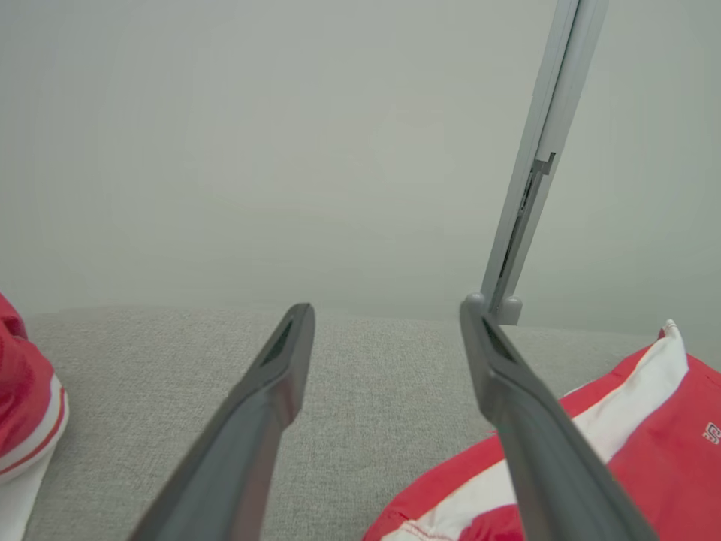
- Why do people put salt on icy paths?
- To melt the ice
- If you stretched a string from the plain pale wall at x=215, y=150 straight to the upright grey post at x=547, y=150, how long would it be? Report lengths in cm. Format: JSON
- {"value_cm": 51.6}
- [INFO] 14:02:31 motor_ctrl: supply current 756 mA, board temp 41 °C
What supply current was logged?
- The logged supply current was 756 mA.
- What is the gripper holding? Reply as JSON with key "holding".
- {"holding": null}
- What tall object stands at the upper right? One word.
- Pole
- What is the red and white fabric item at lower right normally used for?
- Wearing as clothing
